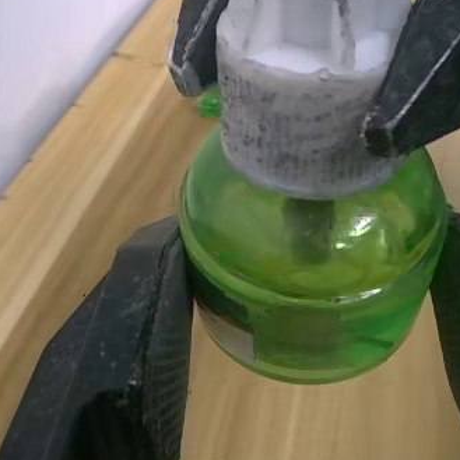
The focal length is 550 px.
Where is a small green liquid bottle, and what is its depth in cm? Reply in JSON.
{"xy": [309, 288], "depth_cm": 7.1}
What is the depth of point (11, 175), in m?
0.351
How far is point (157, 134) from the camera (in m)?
0.371
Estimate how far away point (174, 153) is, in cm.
35.8
